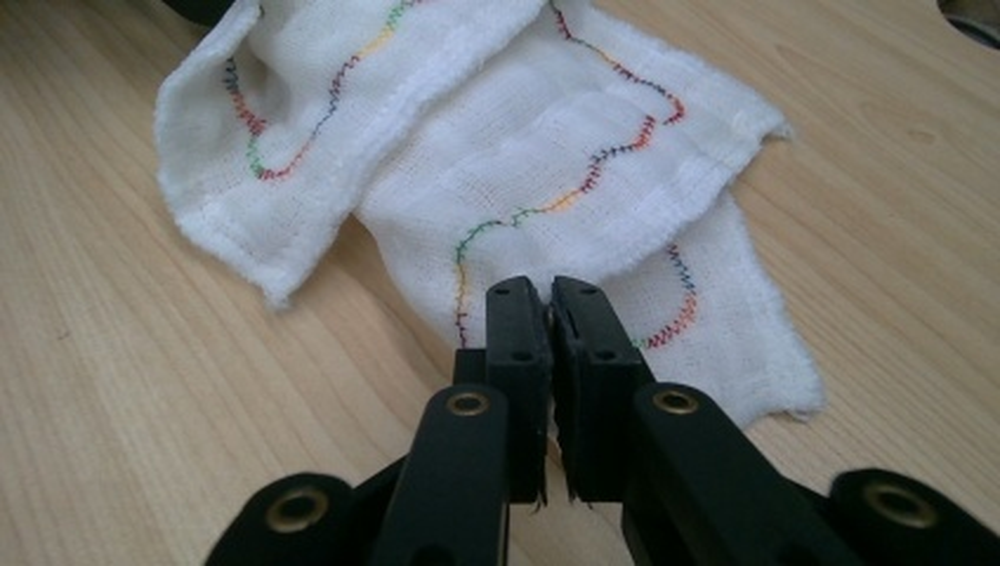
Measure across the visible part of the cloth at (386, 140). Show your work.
Actual size ~ 16.2 cm
Endpoints: (166, 84), (746, 234)
Size in pixels = sqrt((746 - 166)**2 + (234 - 84)**2) = 599 px
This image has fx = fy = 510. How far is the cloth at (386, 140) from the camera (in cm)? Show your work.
Distance = focal length * actual size / size in pixels = 510 * 16.2 / 599 = 13.8 cm
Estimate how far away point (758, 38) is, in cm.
20.8
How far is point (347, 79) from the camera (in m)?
0.140
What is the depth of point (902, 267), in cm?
15.9
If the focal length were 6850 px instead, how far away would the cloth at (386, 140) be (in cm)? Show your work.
Distance = focal length * actual size / size in pixels = 6850 * 16.2 / 599 = 185.3 cm
